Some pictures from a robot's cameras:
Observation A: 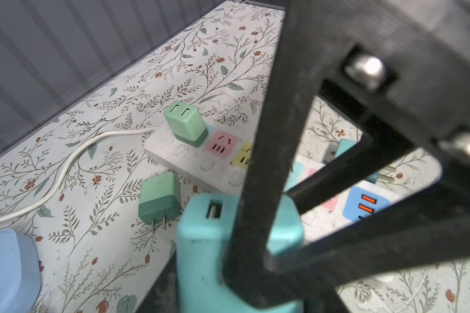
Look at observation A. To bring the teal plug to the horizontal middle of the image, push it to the right.
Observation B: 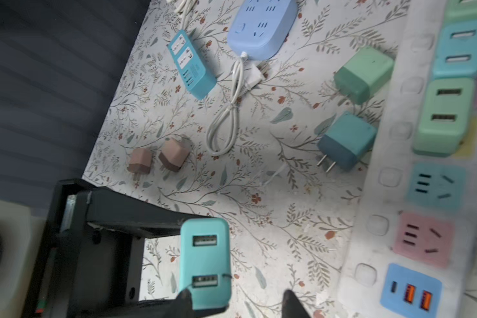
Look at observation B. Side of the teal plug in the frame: right.
